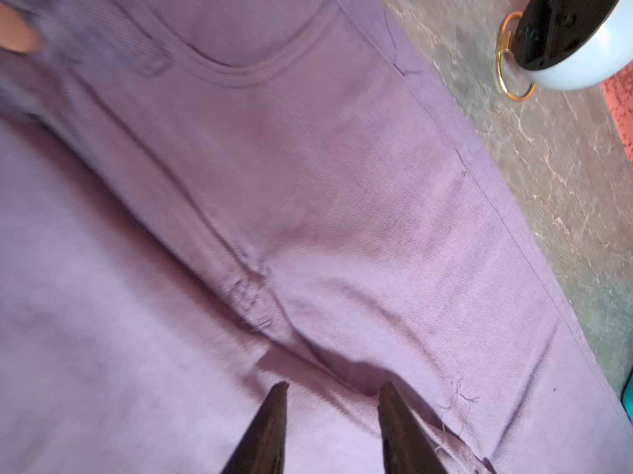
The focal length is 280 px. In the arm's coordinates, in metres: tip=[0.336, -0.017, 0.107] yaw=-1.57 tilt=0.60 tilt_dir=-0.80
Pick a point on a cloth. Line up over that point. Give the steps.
Cloth: at (259, 115)
Where the gripper would land: (265, 315)
Offset right in the image ≈ -0.001 m
Offset up in the image ≈ 0.115 m
Image right, in the arm's axes = (cos(yaw), sin(yaw)) = (cos(-1.57), sin(-1.57)) = (0.001, -1.000)
Image up, in the arm's axes = (-sin(yaw), cos(yaw)) = (1.000, 0.001)
Move = offset right × image right + offset up × image up = -0.001 × (0.001, -1.000) + 0.115 × (1.000, 0.001) = (0.115, 0.001) m
Goal = tip + move = (0.336, -0.017) + (0.115, 0.001) = (0.451, -0.016) m
Distance to move = √(0.115² + 0.001²) = 0.115 m
Lined up to begin with (within 0.02 m)? 0.115 ≥ 0.02, so no
